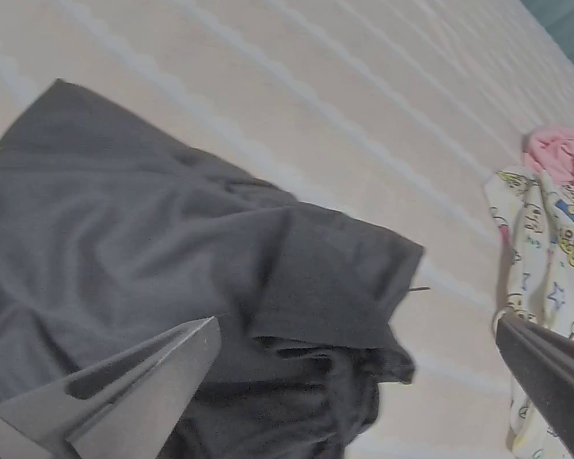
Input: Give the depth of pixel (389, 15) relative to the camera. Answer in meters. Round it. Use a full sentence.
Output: From the lens, pixel (389, 15) is about 0.31 m away.
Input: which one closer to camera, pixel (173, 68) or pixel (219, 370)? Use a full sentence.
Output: Comparing pixel (173, 68) and pixel (219, 370), the smaller distance from the camera belongs to pixel (219, 370).
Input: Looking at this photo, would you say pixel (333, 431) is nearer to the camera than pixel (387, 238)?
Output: Yes
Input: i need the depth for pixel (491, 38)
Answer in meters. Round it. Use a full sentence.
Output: Pixel (491, 38) lies at roughly 0.41 m from the camera.
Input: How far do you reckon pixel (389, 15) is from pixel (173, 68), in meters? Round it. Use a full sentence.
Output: Going straight from pixel (389, 15) to pixel (173, 68) covers 0.29 m.
